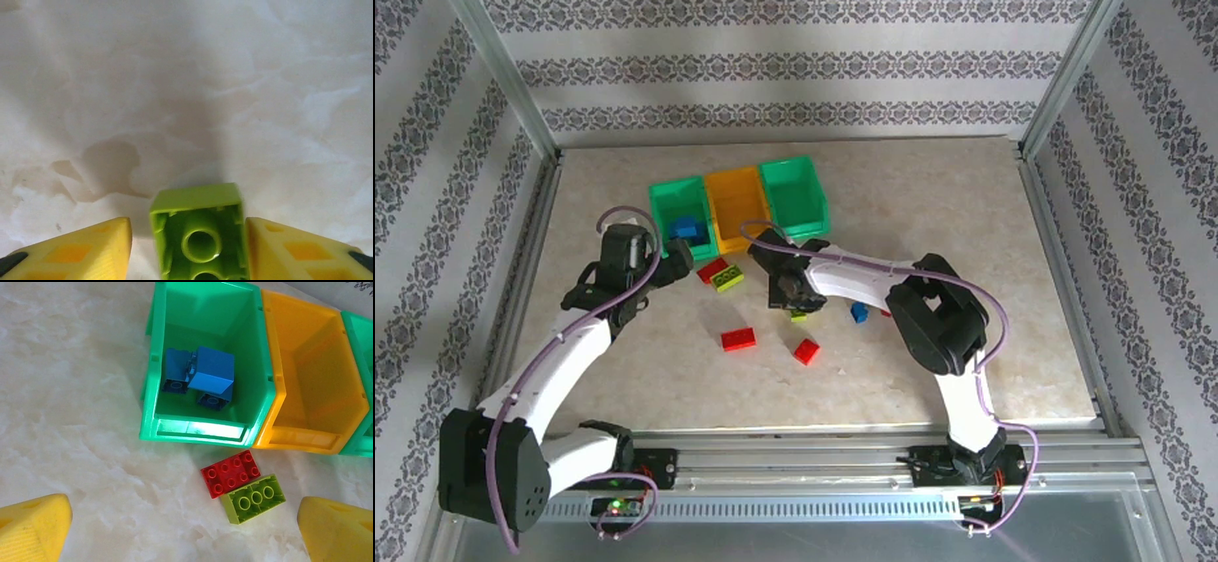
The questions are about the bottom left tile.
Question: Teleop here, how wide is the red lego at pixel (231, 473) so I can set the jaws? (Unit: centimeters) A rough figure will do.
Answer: Approx. 3cm.

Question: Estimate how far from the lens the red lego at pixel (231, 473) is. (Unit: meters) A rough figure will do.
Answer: Approx. 0.24m.

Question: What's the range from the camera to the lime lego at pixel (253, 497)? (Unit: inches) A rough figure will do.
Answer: Approx. 10in.

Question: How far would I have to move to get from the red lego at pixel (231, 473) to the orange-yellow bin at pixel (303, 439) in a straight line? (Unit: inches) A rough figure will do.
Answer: Approx. 4in.

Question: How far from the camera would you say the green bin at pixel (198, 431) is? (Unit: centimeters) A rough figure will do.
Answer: Approx. 23cm.

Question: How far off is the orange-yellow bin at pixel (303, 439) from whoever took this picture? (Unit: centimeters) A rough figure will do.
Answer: Approx. 26cm.

